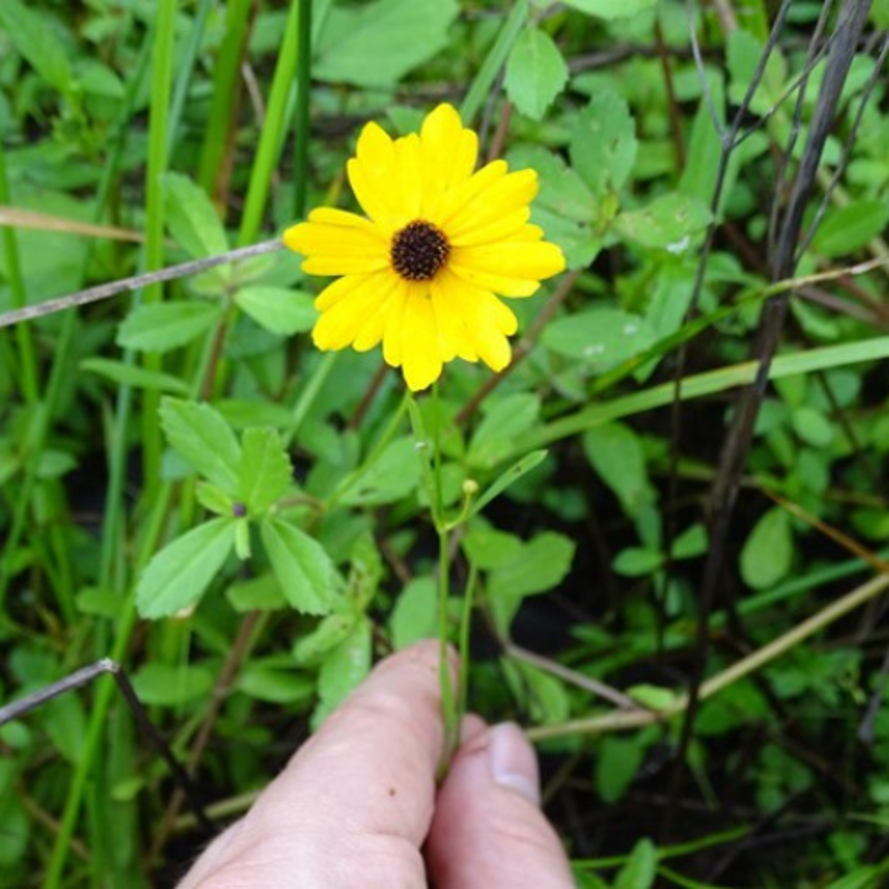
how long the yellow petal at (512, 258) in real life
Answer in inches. Around 0.8 inches, longest side.
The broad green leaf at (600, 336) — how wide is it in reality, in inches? 0.6 inches, roughly.
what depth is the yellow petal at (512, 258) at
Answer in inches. 13.2 inches from the camera.
